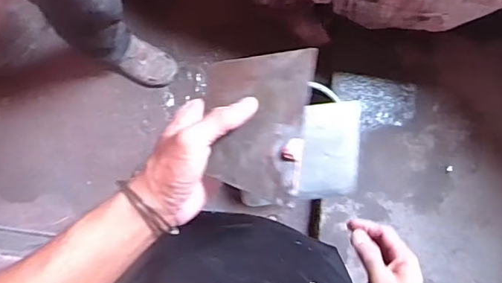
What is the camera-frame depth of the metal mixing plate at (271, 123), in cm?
43.6
